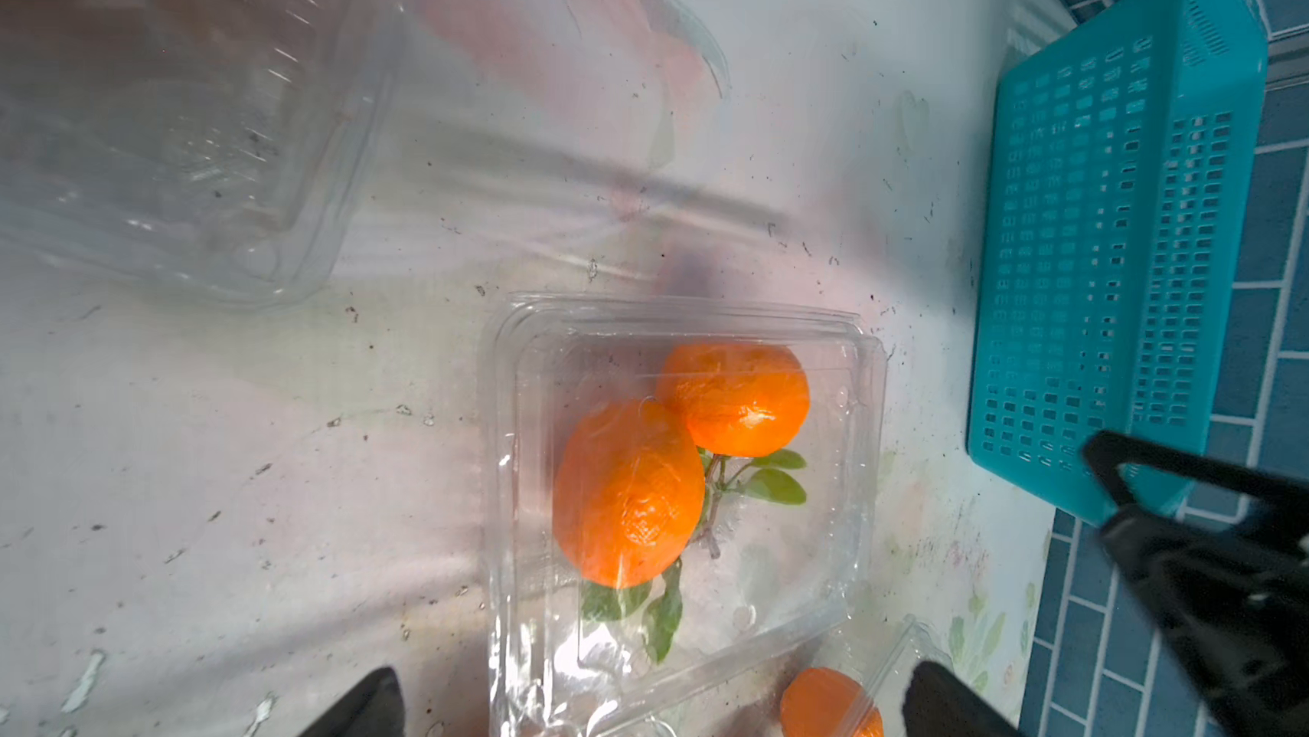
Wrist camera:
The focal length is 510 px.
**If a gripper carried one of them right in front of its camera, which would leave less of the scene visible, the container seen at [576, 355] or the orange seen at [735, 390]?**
The container

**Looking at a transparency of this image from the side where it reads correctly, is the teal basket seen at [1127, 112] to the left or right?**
Right

